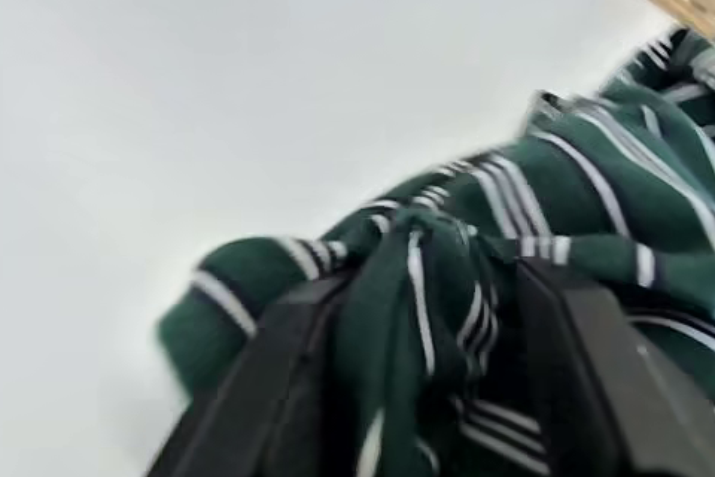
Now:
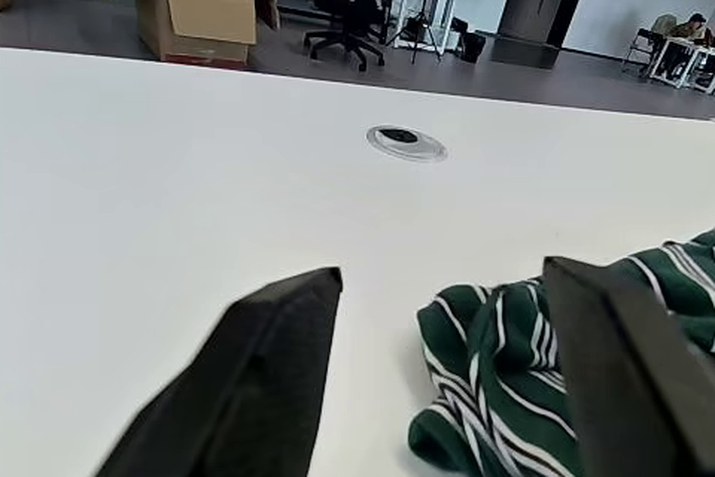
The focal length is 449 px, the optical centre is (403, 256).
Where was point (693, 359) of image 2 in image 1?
on the gripper
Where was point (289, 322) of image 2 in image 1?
on the gripper
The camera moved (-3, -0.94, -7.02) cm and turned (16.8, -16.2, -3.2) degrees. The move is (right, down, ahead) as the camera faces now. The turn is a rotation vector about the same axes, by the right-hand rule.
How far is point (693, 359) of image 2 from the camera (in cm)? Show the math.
Match in image 1: it moves with the camera, so can't triangulate
Depth by eye ≈ 6.4 cm
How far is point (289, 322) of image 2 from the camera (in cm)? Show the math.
Match in image 1: it moves with the camera, so can't triangulate
Depth by eye ≈ 7.2 cm
